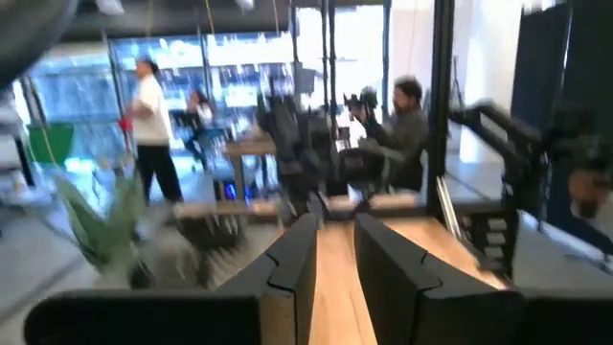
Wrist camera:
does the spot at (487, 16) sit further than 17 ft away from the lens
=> no
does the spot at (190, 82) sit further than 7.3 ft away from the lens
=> yes
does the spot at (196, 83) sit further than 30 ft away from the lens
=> no
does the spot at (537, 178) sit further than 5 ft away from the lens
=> no
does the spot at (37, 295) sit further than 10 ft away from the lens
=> no
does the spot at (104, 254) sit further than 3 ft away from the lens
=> no
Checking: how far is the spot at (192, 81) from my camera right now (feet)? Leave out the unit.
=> 12.2
